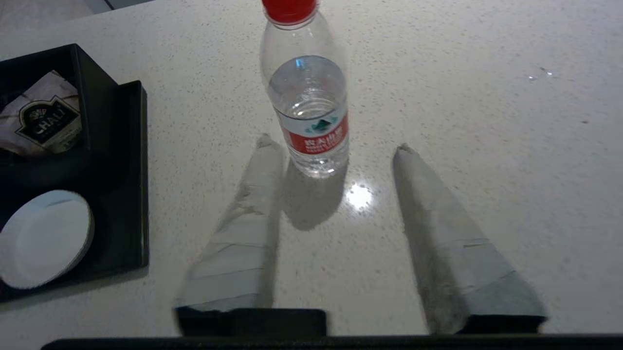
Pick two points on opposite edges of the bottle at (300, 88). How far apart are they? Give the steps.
Physical size ≈ 6.2 cm
Edge pixels: (266, 91), (347, 86)
Size in pixels = √((347 - 266)² + (91 - 86)²) = 81 px
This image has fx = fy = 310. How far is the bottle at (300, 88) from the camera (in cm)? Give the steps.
Depth = focal length × physical size / size in pixels = 310 × 6.2 / 81 = 23.7 cm
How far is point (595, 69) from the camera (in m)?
0.368
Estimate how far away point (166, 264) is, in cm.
32.9
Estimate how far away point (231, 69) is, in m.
0.427
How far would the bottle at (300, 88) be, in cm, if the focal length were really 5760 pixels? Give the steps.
Depth = focal length × physical size / size in pixels = 5760 × 6.2 / 81 = 440.9 cm
